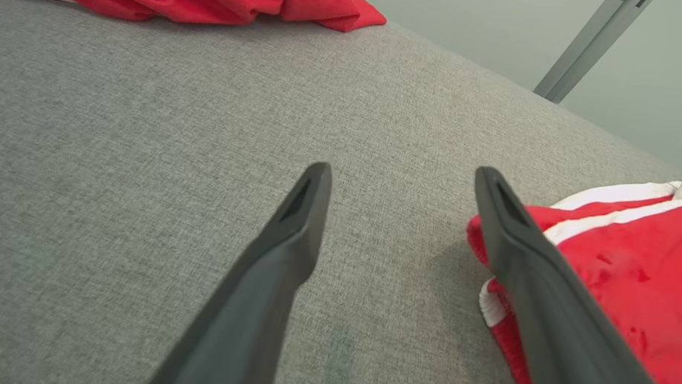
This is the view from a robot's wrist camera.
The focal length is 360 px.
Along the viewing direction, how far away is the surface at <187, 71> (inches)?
8.6 in

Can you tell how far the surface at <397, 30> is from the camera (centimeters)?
35.5 cm

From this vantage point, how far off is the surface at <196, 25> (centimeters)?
24.4 cm

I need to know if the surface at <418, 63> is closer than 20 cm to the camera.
no

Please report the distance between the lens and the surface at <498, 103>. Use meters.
0.316 m

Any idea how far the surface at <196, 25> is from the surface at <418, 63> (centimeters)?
18.0 cm

